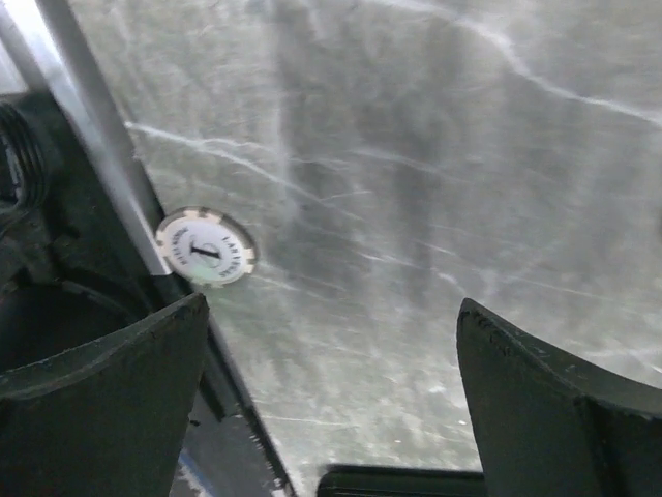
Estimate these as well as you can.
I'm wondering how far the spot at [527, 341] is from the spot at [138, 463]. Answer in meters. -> ~0.092 m.
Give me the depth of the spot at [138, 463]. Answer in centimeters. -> ~9.9 cm.
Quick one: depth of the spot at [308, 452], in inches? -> ~11.5 in.
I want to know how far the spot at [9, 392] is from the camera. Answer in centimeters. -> ~6.8 cm.
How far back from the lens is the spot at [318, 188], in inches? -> ~6.2 in.
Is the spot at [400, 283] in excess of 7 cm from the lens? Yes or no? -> Yes.
